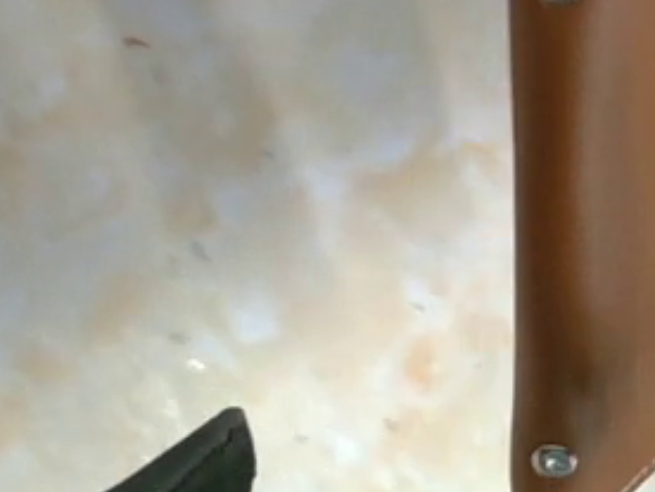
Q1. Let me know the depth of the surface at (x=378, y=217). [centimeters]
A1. 26.3 cm or so.

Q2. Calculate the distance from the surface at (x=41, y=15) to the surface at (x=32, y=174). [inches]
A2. About 1.2 in.

